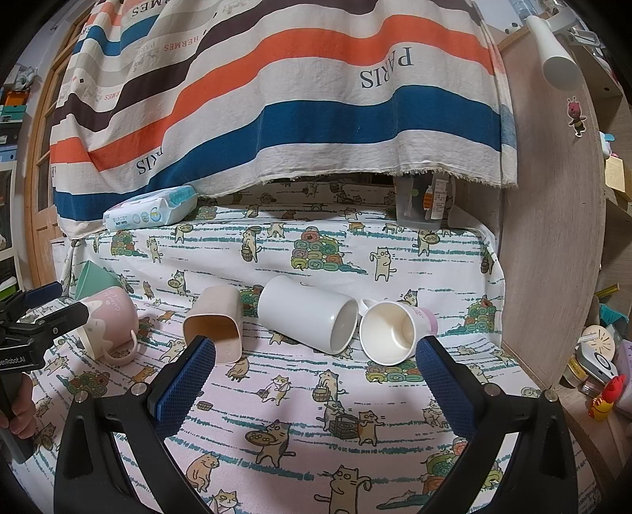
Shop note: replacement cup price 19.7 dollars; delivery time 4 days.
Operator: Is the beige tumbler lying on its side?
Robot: Yes, it is
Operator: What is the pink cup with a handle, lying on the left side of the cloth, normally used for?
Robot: Holding drinks
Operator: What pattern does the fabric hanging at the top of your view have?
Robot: Wavy colored stripes with lettering
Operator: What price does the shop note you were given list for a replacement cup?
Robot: The replacement cup is listed at 19.7 dollars.
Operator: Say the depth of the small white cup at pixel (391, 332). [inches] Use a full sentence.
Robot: From the viewpoint of this photo, the small white cup at pixel (391, 332) is 12.2 inches away.
